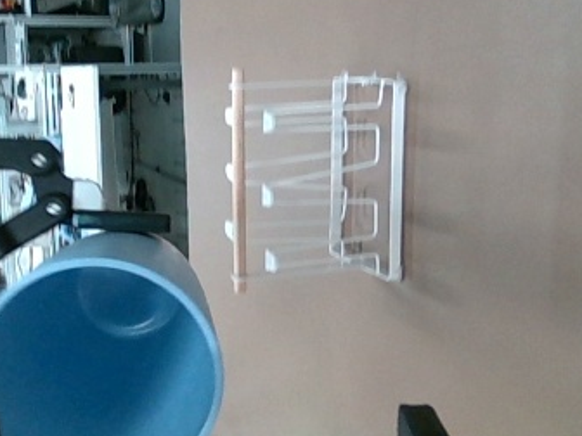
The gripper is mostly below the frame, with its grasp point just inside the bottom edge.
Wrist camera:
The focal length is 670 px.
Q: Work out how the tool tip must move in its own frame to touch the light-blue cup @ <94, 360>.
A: left: 47mm, down: 25mm, forward: 98mm
